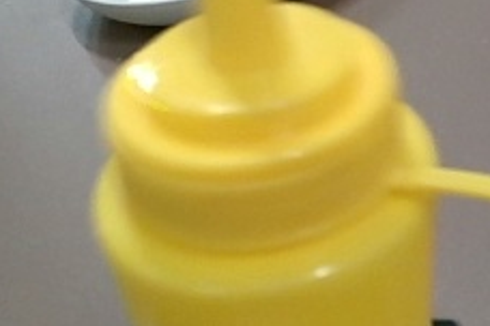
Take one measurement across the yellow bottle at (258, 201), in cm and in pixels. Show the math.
True size: about 4.0 cm
Endpoints: (95, 198), (432, 206)
Apparent size = sqrt((432 - 95)^2 + (206 - 198)^2) = 337 px
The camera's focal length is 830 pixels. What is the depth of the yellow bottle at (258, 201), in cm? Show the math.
Distance = focal length * true size / apparent size = 830 * 4.0 / 337 = 9.9 cm
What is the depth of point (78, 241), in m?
0.321
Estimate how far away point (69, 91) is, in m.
0.421
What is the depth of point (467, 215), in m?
0.289
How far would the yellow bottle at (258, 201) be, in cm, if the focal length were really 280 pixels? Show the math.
Distance = focal length * true size / apparent size = 280 * 4.0 / 337 = 3.3 cm
